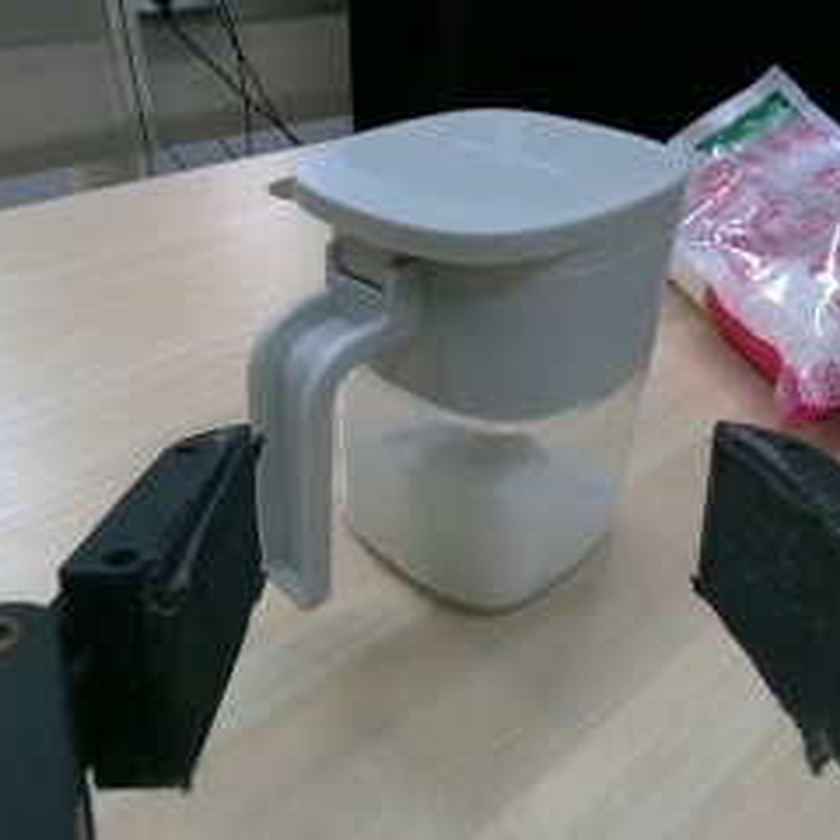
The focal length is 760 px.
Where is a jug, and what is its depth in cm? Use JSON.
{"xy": [498, 211], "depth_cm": 15.0}
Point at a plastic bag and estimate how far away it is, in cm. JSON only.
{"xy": [834, 292], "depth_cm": 27.9}
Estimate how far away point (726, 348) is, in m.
0.336
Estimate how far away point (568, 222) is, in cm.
14.6
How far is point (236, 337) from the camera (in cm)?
33.4
